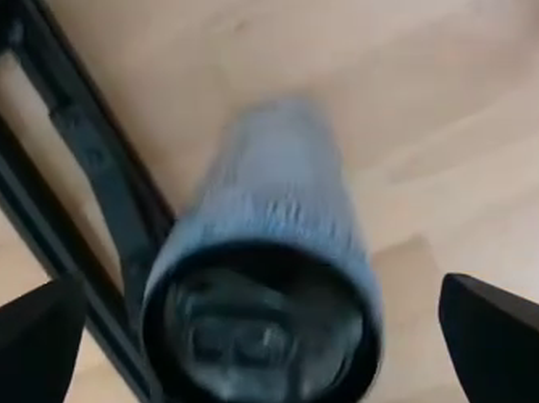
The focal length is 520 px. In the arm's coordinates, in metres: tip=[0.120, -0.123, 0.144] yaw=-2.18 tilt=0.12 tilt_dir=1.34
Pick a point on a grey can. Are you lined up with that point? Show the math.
Grey can: at (260, 232)
Going straight down, the gripper lands at: (256, 261)
Gap right in the image ≈ 0.001 m
Gap up in the image ≈ 0.007 m
Image right, in the arm's axes = (cos(yaw), sin(yaw)) = (cos(-2.18), sin(-2.18)) = (-0.572, -0.820)
Image up, in the arm's axes = (-sin(yaw), cos(yaw)) = (0.820, -0.572)
Move = gap right × image right + gap up × image up = 0.001 × (-0.572, -0.820) + 0.007 × (0.820, -0.572) = (0.005, -0.005) m
New position = tip + move = (0.120, -0.123) + (0.005, -0.005) = (0.125, -0.128) m
Length of the move = √(0.005² + (-0.005)²) = 0.007 m
Lined up (within 0.02 m)? 0.007 < 0.02, so yes
